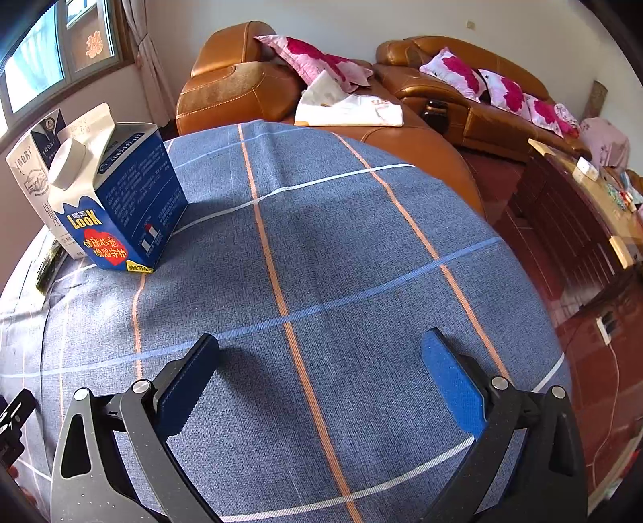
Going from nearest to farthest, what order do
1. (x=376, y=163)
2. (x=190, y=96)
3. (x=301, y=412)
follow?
1. (x=301, y=412)
2. (x=376, y=163)
3. (x=190, y=96)

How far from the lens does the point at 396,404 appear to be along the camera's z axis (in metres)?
0.087

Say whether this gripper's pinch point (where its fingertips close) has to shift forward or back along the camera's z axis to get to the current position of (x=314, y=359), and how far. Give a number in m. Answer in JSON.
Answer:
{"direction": "back", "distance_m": 0.026}

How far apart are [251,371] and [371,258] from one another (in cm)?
8.3

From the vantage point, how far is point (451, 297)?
11.3 cm

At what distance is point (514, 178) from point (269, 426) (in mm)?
1910

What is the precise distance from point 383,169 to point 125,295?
20.6cm

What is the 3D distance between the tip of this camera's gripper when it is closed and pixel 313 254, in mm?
42

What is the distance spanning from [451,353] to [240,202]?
6.13 inches

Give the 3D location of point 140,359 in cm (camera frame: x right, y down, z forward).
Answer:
(-9.7, 5.2, 10.2)

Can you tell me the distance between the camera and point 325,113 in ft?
2.530

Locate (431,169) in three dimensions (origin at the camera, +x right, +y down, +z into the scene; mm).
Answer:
(308, -256, 593)

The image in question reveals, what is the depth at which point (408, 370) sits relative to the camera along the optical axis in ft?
0.314

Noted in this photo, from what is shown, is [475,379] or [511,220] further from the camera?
[511,220]

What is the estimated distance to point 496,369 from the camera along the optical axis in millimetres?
88

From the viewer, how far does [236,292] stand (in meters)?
0.125

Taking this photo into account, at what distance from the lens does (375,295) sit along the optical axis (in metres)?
0.118

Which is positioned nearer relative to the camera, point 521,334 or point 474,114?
point 521,334

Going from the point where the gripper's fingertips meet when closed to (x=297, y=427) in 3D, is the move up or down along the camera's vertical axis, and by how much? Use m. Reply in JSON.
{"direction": "down", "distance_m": 0.031}

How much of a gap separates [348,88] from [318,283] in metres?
1.343

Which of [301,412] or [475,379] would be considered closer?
[475,379]

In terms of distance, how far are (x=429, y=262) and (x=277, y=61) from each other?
120.2cm

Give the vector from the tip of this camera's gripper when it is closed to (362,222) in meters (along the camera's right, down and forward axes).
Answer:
(0.025, -0.061, 0.017)

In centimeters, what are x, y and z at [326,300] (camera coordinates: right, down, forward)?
(0.4, 1.8, 11.9)

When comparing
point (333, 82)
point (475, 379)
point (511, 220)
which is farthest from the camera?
point (511, 220)

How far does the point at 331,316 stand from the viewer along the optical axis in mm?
115

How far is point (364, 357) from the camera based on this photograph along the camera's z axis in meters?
0.102
